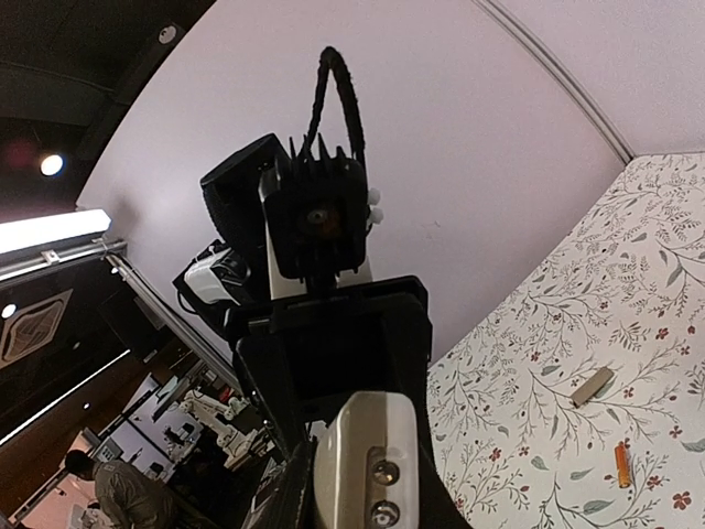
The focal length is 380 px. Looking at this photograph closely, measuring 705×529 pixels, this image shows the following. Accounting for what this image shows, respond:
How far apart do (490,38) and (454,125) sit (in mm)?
224

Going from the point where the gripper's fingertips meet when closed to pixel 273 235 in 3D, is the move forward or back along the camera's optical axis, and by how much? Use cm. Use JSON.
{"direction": "forward", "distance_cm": 4.4}

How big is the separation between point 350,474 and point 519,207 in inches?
30.43

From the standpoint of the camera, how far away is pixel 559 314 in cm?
52.4

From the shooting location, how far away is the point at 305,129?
0.74m

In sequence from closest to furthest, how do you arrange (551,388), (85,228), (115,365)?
(551,388) < (85,228) < (115,365)

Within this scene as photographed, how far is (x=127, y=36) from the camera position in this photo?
2.04 meters

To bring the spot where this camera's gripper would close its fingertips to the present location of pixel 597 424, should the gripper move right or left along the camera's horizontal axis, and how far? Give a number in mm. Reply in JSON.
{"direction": "right", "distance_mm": 254}

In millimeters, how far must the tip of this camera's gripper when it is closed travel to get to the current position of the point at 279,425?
48

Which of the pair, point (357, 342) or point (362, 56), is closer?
point (357, 342)

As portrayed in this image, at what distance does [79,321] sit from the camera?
3.90m

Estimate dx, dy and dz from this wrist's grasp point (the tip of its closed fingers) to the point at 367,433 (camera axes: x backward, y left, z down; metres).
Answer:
(0.025, -0.001, -0.020)

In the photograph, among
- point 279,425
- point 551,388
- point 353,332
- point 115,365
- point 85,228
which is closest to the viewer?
point 279,425

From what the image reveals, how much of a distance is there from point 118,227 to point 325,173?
90.5 cm

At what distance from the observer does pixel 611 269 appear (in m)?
0.48

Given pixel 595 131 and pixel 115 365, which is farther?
pixel 115 365

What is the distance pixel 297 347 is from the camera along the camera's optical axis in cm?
16.6

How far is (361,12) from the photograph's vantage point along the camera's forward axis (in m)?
0.68

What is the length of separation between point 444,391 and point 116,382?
5.31 metres

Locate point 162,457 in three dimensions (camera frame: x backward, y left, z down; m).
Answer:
(-3.197, 1.986, 2.014)

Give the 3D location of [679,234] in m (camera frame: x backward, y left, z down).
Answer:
(-0.381, -0.447, -0.040)

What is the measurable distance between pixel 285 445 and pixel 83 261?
0.81 meters

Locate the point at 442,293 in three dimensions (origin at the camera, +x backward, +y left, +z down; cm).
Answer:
(-78.2, -18.7, 6.4)

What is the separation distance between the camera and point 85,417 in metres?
3.90

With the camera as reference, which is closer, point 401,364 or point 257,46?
point 401,364

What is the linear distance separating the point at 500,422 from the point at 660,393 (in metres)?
0.23

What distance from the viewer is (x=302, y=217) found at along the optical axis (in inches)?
5.22
